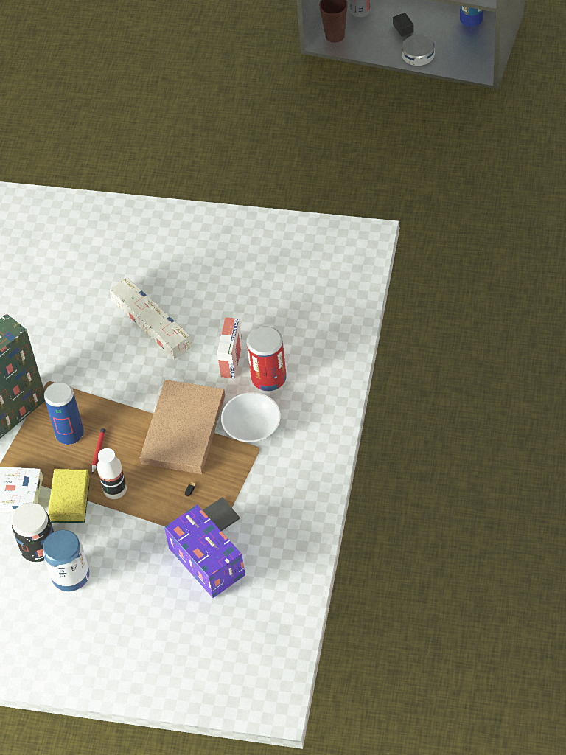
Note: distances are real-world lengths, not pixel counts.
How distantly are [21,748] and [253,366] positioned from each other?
998 mm

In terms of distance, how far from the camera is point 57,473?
3.446 metres

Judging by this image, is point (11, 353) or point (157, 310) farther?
point (157, 310)

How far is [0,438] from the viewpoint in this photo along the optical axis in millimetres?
3537

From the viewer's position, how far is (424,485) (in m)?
4.211

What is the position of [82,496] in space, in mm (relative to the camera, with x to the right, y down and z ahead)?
(-358, 212, 3415)

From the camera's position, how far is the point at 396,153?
4768mm

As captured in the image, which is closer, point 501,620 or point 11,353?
point 11,353

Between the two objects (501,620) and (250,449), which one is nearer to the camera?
(250,449)

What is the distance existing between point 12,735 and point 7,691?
721mm

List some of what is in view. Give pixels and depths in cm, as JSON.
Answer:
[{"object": "can", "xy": [64, 413], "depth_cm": 343.3}]

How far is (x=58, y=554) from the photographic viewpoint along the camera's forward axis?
3264 millimetres

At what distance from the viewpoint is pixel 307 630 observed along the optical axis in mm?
3275

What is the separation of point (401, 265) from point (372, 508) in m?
0.678

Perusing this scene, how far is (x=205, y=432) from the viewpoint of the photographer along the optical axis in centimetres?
349.1

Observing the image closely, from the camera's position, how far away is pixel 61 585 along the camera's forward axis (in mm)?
3323

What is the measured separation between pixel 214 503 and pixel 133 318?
44.7cm

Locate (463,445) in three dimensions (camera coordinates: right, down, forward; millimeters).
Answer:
(403, 152, 4264)
